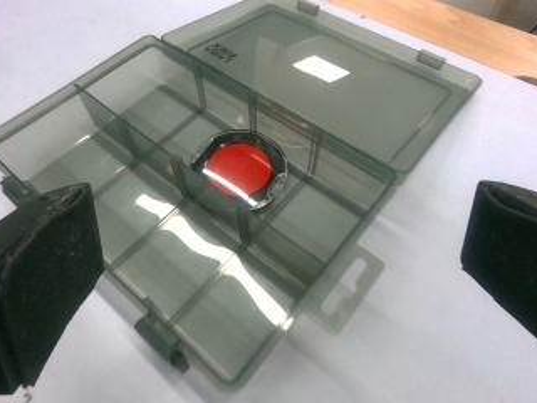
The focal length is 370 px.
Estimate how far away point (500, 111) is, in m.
0.26
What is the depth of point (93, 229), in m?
0.08
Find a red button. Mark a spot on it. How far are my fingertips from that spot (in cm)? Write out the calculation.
Where the fingertips would meet: pixel (283, 222), depth ≈ 11.2 cm
Red button: pixel (239, 163), depth ≈ 23.3 cm
Ahead = object depth − fingertip depth = 23.3 − 11.2 = 12.1 cm
Right of the fingertips ≈ -1.9 cm
Down from the fingertips ≈ -3.0 cm
Distance = √(ahead² + right² + down²) = √(12.1² + (-1.9)² + (-3.0)²) = 12.6 cm
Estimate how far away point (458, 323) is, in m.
0.18
